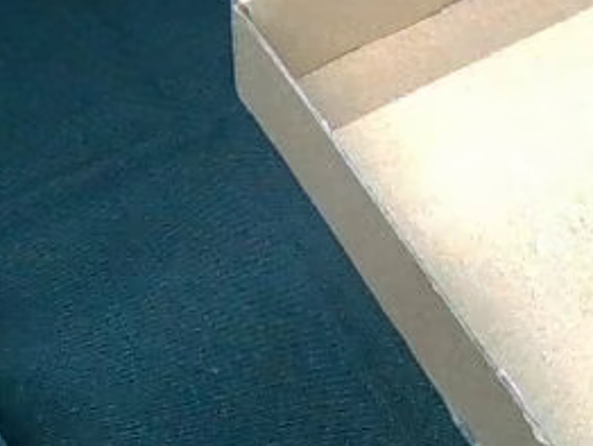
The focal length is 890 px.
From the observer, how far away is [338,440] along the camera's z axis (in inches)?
8.53

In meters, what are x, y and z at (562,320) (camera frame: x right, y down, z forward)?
(0.065, 0.025, 0.235)

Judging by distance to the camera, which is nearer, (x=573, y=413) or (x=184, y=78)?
(x=573, y=413)

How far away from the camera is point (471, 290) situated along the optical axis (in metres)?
0.238

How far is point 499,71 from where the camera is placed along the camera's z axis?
273 millimetres

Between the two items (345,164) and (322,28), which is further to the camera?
(322,28)

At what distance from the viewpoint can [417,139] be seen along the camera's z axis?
0.260 m

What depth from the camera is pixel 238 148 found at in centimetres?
25.7

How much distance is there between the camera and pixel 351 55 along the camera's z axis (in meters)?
0.274

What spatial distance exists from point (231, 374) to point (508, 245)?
0.080 metres

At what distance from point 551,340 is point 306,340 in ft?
0.196

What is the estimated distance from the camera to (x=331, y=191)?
0.755 ft

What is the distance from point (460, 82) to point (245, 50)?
66 mm

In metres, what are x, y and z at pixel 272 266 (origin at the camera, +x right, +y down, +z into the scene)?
(-0.007, 0.012, 0.239)

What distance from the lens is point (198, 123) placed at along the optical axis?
0.856ft

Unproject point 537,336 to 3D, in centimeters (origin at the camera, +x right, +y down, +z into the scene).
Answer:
(5.9, 2.8, 23.2)

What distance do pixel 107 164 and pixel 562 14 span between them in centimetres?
14.2

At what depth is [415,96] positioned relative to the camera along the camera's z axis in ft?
0.877

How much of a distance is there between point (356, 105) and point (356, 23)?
0.076 feet
